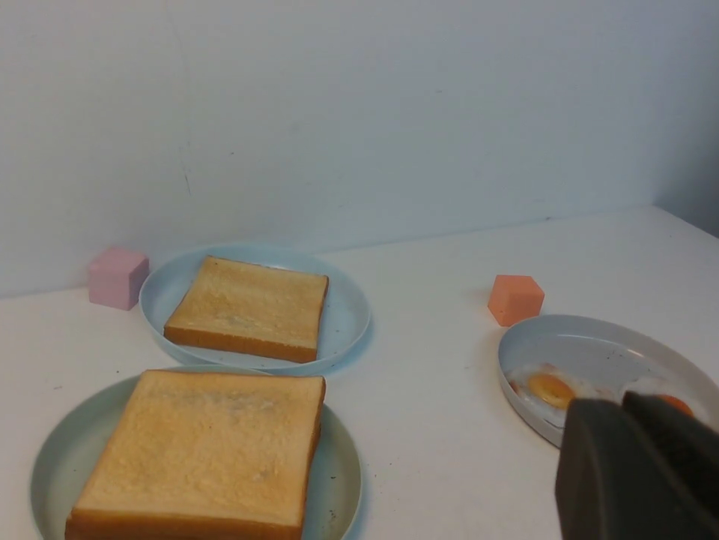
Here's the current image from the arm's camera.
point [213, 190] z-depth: 0.597 metres
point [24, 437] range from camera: 0.418 metres
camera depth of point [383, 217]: 0.706 metres
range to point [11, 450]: 0.409 metres
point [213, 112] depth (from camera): 0.561 metres
